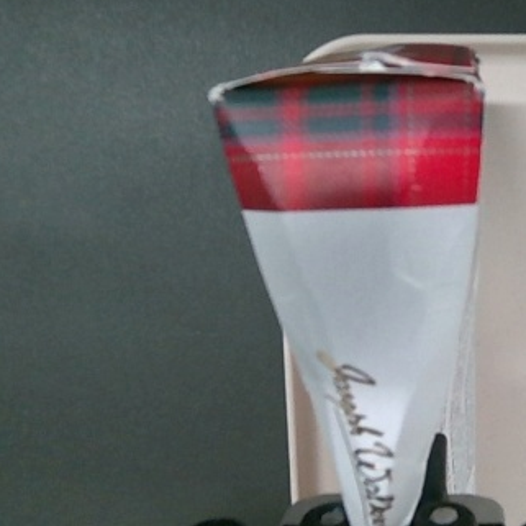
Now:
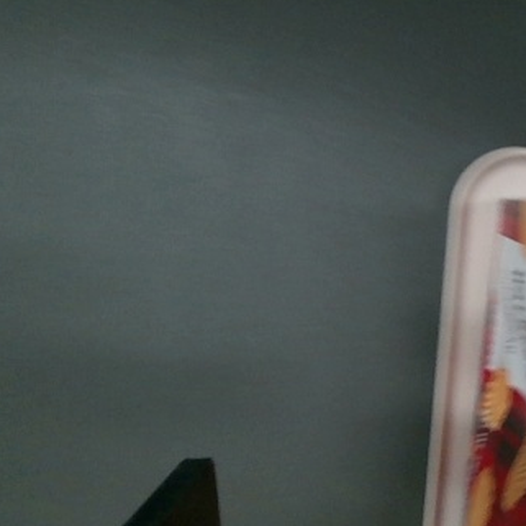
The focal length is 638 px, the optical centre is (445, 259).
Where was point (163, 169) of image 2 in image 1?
out of view
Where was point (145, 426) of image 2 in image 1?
out of view
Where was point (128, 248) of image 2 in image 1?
out of view
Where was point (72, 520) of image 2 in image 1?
out of view
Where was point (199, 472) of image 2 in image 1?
on the gripper
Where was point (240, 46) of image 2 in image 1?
out of view
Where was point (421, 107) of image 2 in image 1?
out of view
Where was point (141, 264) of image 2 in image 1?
out of view
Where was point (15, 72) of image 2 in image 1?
out of view
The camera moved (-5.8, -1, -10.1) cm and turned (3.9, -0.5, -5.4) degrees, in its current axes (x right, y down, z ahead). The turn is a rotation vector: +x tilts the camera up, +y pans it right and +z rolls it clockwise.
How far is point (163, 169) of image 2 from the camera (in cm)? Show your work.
Same point in image 1: out of view, so can't triangulate
Depth ~ 34.5 cm
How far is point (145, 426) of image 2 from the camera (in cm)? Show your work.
Same point in image 1: out of view, so can't triangulate
Depth ~ 35.5 cm
